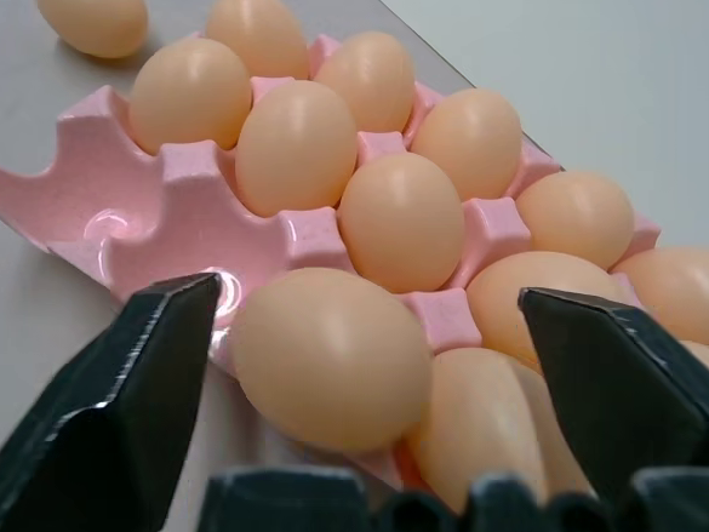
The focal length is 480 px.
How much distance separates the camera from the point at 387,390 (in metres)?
0.10

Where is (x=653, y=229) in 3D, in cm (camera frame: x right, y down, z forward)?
(11.3, -1.4, 18.4)

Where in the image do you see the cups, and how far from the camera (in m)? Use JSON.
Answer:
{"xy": [90, 212], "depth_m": 0.150}

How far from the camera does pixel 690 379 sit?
6.3cm

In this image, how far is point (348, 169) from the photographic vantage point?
15.0cm

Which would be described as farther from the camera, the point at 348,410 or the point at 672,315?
the point at 672,315

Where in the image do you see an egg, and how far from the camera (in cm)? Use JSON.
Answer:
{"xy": [332, 358], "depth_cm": 9.2}

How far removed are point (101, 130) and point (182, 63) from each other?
0.03m

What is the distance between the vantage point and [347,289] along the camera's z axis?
4.19 inches

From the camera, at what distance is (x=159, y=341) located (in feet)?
0.21

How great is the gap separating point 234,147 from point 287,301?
0.254 ft

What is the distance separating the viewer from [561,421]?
0.294 ft

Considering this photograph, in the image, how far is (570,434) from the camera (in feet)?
0.28

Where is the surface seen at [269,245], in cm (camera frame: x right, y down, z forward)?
(-2.5, -0.6, 13.8)

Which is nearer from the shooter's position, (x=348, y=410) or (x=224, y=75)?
(x=348, y=410)

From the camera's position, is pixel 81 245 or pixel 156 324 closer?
pixel 156 324

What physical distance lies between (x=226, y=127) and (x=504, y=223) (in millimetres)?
97

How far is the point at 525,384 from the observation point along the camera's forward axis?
0.12 m
